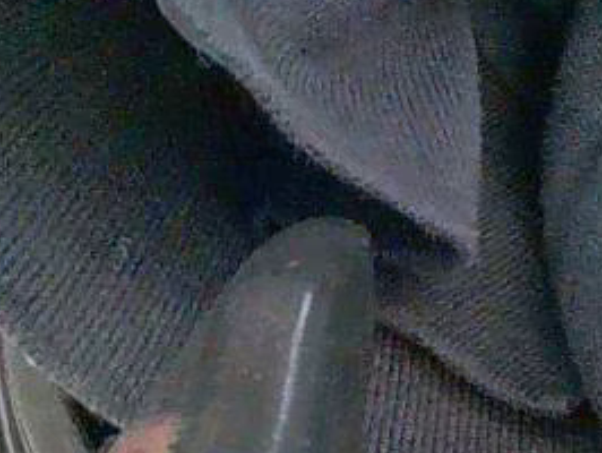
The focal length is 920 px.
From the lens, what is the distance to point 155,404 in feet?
0.226

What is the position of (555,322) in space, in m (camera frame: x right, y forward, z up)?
(0.033, 0.117, -0.012)

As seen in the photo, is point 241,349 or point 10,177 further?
point 10,177

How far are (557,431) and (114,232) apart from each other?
0.196 feet

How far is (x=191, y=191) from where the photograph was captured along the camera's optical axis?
11.4 cm

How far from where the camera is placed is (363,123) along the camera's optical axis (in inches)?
4.05

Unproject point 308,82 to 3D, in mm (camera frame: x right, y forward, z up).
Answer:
(1, 96, 15)

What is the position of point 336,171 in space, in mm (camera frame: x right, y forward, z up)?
(4, 101, 6)

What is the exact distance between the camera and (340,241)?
0.274 feet

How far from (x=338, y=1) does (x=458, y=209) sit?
0.030 meters

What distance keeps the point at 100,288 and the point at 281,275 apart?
0.034 meters

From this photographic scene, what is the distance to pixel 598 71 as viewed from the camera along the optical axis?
0.391ft

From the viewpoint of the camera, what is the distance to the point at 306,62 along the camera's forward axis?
9.6 cm

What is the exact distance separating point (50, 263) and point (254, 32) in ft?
0.110

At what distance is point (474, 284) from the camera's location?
116 millimetres

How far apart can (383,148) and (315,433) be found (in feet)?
0.157

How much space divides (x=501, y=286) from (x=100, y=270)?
50mm

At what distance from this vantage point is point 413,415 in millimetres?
112

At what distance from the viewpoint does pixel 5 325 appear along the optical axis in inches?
3.91
